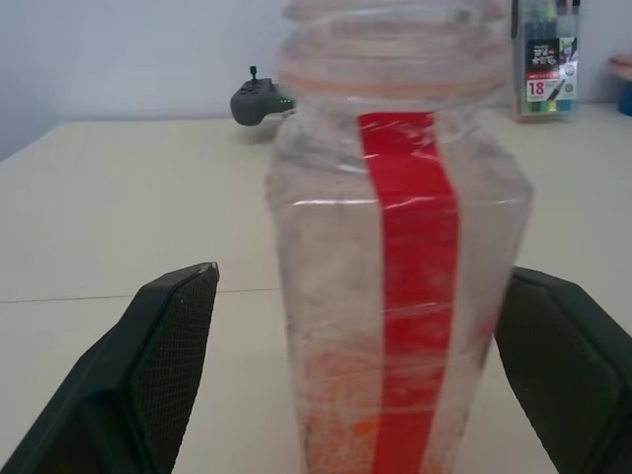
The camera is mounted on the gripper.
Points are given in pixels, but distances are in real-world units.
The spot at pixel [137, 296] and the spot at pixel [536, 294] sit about 7.6 cm from each other.
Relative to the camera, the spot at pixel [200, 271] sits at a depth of 9.1 cm.
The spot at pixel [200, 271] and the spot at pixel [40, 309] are 20.4 cm apart.
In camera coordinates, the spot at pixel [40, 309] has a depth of 23.4 cm.
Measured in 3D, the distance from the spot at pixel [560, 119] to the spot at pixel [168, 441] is 60.7 cm.
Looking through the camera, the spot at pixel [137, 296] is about 7.2 cm away.
